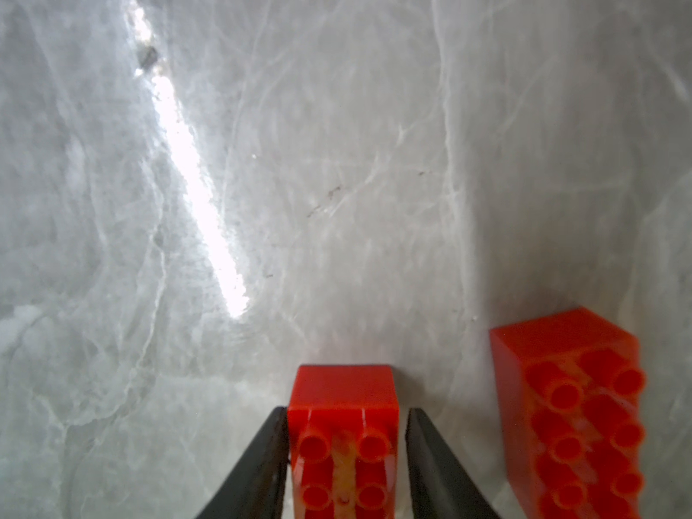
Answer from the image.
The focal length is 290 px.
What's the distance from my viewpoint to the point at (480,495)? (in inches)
Roughly 2.4 inches.

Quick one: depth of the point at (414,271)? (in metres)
Roughly 0.092 metres.

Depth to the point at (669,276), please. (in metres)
0.092 metres from the camera.

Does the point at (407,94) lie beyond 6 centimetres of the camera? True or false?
True.

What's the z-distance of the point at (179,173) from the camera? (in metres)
The point at (179,173) sits about 0.086 metres away.

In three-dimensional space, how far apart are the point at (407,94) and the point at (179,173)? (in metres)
~0.069 metres

